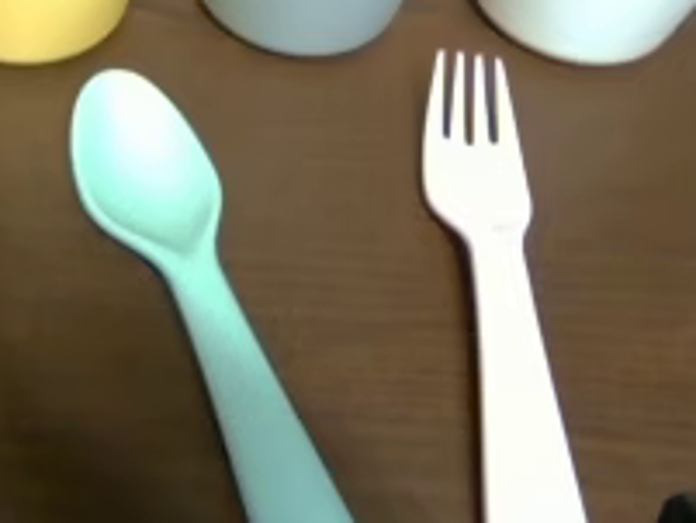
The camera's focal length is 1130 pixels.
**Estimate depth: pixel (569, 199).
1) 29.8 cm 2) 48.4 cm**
1

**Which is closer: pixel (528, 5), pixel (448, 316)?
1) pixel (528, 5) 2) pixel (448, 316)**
2

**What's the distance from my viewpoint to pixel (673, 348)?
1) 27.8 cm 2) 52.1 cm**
1

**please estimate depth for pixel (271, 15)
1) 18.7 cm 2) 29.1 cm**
2

